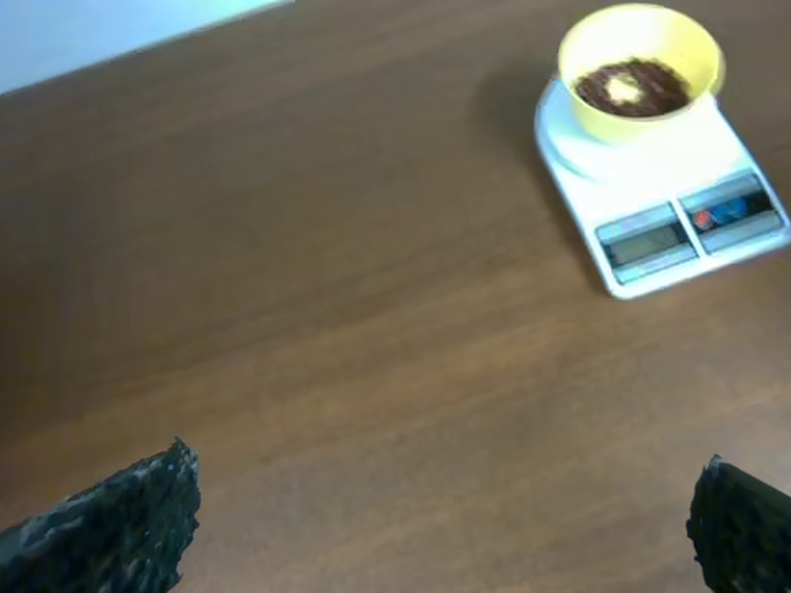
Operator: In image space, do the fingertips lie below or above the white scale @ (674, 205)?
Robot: Below
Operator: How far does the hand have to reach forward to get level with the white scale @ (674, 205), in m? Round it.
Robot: About 0.35 meters
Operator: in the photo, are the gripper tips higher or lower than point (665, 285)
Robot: Lower
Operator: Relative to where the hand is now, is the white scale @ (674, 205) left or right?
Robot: Right
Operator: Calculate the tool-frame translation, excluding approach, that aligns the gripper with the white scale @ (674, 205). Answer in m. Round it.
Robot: Right: 0.18 meters and down: 0.05 meters
